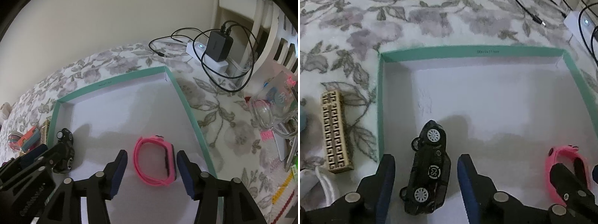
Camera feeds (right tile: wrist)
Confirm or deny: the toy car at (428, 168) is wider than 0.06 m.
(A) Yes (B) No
(B)
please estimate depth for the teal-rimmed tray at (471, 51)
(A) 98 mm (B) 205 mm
(B)
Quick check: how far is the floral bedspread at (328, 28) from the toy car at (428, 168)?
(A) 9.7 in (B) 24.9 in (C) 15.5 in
(A)
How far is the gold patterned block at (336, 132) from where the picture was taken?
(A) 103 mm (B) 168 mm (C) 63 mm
(B)
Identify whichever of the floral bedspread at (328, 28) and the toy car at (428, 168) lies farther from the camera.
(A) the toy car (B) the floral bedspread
(B)
